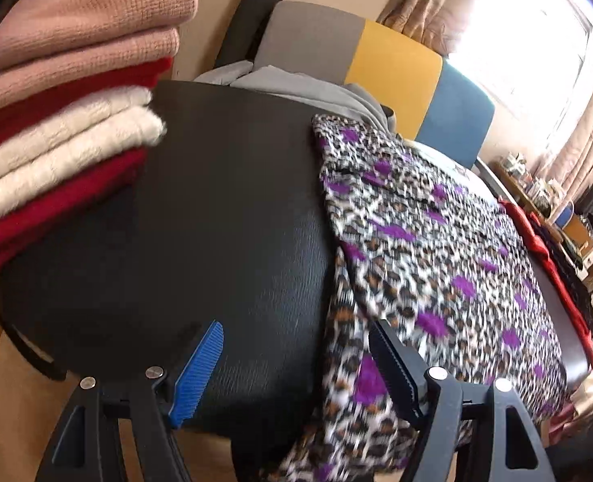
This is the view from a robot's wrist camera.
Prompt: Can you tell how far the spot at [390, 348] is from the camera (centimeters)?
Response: Roughly 9 centimeters

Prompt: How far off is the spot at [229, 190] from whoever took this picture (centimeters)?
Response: Roughly 23 centimeters

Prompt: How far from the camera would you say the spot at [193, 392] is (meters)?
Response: Roughly 0.07 meters

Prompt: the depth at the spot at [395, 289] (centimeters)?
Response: Roughly 19 centimeters

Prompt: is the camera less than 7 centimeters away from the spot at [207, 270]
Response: No

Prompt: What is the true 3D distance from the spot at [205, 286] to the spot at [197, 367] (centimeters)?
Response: Roughly 8 centimeters

